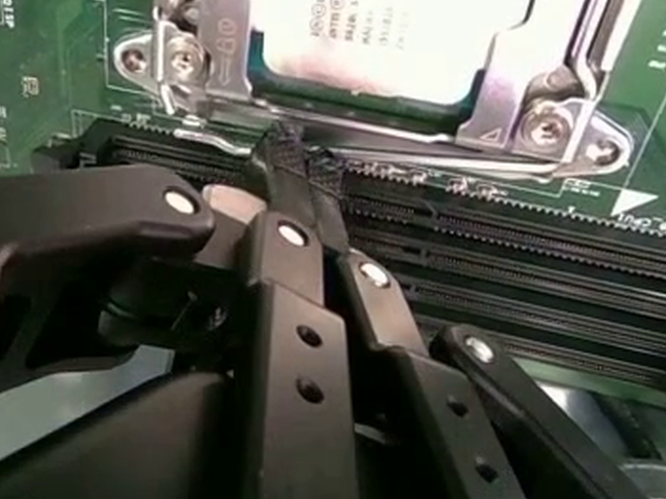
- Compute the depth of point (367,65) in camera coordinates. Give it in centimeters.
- 13.8 centimeters
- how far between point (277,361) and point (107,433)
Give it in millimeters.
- 21 millimeters
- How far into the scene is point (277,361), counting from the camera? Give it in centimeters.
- 8.5 centimeters
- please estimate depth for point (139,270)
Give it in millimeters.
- 102 millimeters
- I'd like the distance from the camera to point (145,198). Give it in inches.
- 4.1 inches
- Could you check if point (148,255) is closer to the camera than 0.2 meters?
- yes
